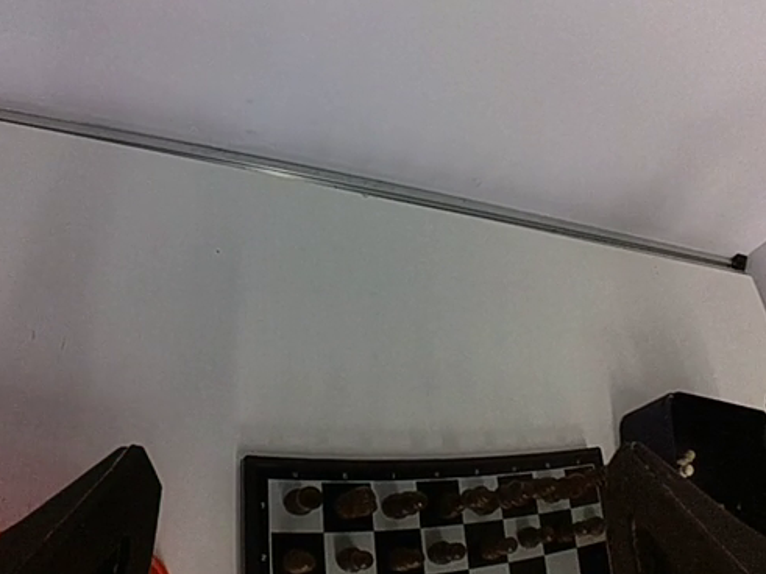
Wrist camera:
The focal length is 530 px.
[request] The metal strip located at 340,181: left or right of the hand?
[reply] Left, I think.
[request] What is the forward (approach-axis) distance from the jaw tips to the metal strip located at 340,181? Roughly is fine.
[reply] I'd say 0.38 m.
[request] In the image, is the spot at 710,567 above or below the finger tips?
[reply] In the image, the spot at 710,567 is below the finger tips.
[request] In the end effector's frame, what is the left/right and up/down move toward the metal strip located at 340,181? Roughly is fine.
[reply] Move 0.04 m left and 0.09 m down.
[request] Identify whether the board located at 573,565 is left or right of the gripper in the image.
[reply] I'm going with right.
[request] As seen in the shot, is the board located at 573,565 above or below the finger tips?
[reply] In the shot, the board located at 573,565 is below the finger tips.
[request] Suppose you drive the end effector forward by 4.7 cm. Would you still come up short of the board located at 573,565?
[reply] yes
